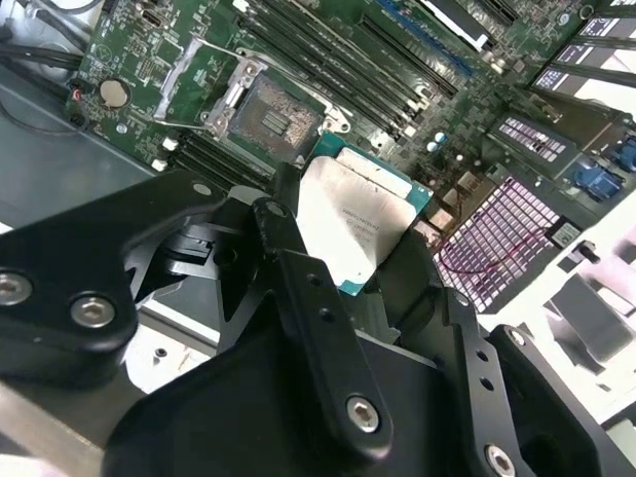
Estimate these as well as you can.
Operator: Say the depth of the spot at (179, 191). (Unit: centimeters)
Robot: 10.2 centimeters.
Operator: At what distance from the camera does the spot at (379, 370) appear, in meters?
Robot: 0.084 meters.
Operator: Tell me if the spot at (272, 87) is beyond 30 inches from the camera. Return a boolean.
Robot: False
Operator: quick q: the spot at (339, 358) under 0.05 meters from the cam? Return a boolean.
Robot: False
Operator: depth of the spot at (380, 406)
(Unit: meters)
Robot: 0.067 meters.
